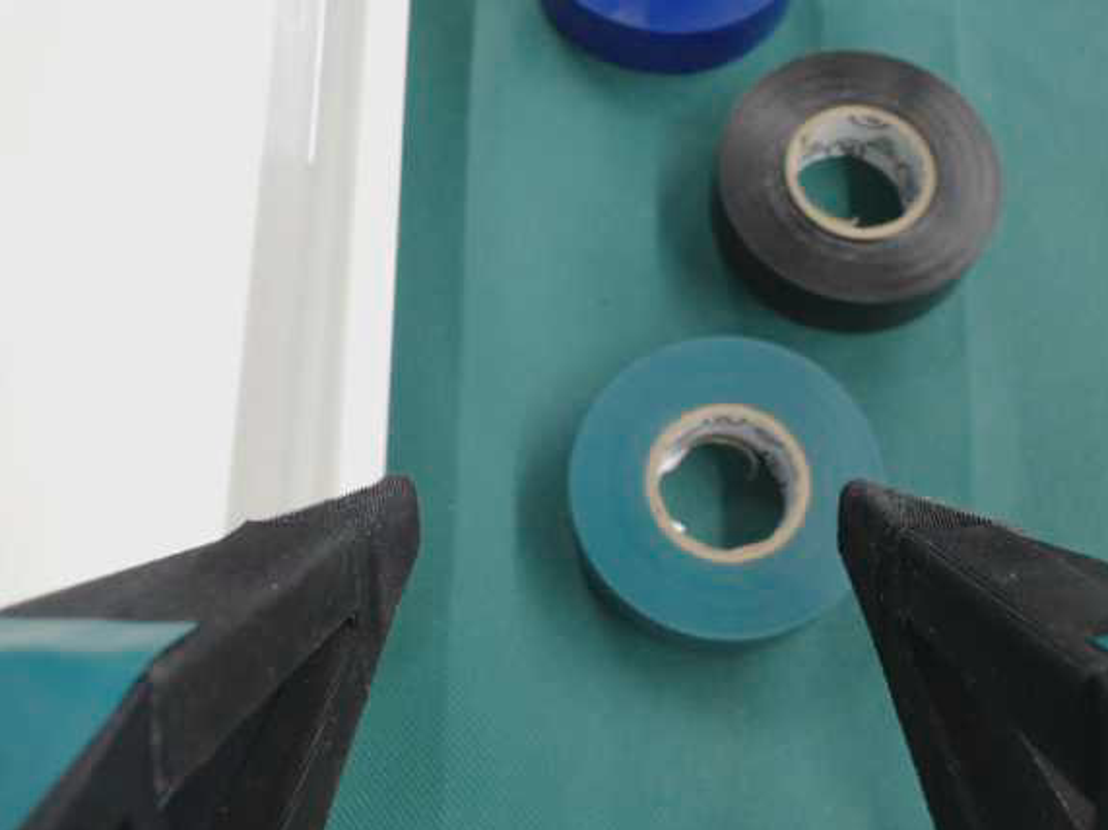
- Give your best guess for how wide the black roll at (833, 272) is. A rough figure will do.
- Roughly 7 centimeters.
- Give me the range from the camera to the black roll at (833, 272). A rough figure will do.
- I'd say 29 centimeters.
